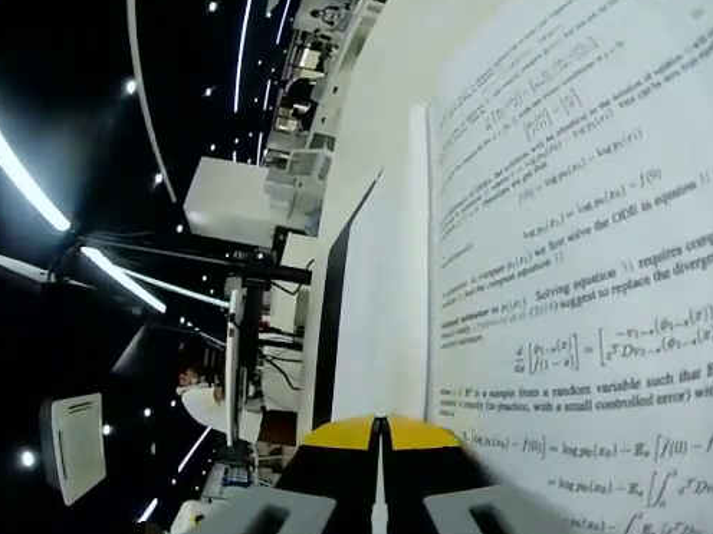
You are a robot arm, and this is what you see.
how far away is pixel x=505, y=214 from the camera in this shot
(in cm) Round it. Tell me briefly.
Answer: The distance from the camera to pixel x=505, y=214 is 9 cm.
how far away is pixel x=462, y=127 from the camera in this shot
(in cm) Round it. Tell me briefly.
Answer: The distance from the camera to pixel x=462, y=127 is 12 cm.
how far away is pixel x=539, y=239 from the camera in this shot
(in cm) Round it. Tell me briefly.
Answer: The distance from the camera to pixel x=539, y=239 is 7 cm.
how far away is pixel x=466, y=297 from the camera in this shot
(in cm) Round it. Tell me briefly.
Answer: The distance from the camera to pixel x=466, y=297 is 10 cm.
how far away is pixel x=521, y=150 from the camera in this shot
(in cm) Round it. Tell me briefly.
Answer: The distance from the camera to pixel x=521, y=150 is 8 cm.
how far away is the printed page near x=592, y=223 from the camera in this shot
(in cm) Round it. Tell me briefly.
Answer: The distance from the camera to the printed page near x=592, y=223 is 6 cm.
